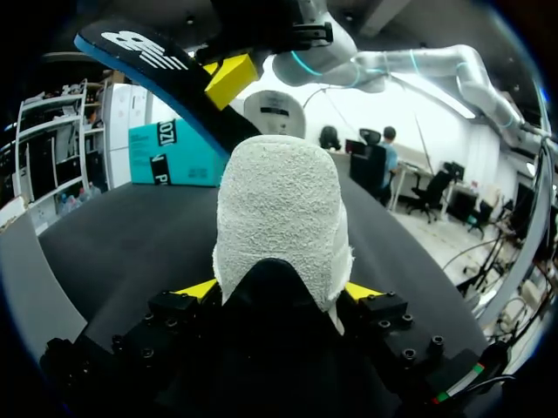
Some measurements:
Based on this photo, what's the distance between the spot at pixel (177, 137) and the spot at pixel (196, 279) (centimetres)? Return JSON.
=> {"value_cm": 34.4}
Distance of the spot at pixel (343, 92) relative to the spot at pixel (309, 111) (centimetres)? Return JSON.
=> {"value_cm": 71.8}
Quick one: the spot at pixel (319, 135) nearer the lens than the spot at pixel (196, 279)? Return JSON.
=> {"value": false}
